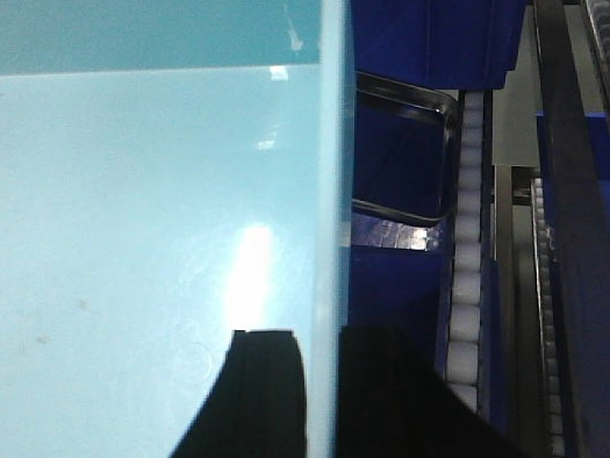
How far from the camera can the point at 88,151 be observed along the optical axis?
22.1 centimetres

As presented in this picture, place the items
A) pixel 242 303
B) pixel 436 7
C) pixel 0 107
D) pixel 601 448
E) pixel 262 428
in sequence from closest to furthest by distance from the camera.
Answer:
pixel 262 428
pixel 242 303
pixel 0 107
pixel 601 448
pixel 436 7

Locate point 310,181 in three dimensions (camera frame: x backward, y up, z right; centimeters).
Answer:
(-23.5, 1.9, 0.2)

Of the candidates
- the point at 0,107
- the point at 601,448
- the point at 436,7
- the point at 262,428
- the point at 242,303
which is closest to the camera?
the point at 262,428

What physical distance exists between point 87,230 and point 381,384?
145mm

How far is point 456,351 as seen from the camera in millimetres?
464

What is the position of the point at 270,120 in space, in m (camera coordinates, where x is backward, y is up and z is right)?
(-0.222, 0.042, -0.013)

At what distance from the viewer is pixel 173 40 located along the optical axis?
0.22 metres

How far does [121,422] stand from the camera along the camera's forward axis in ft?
0.65

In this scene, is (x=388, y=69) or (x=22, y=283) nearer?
(x=22, y=283)

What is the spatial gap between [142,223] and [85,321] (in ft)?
0.12

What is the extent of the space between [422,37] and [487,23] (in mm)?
68

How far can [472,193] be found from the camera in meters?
0.59

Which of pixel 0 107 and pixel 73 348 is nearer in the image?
pixel 73 348

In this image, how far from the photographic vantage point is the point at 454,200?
582mm

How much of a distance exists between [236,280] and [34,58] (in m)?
0.13

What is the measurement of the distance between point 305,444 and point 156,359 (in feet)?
0.42

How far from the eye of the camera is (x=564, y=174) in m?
0.53

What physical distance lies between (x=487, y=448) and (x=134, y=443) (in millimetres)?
153

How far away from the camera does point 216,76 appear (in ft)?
0.77

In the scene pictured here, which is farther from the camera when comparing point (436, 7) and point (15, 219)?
point (436, 7)

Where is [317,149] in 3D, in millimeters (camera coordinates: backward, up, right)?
(-249, 35, 6)

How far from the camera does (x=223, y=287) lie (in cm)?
20.1
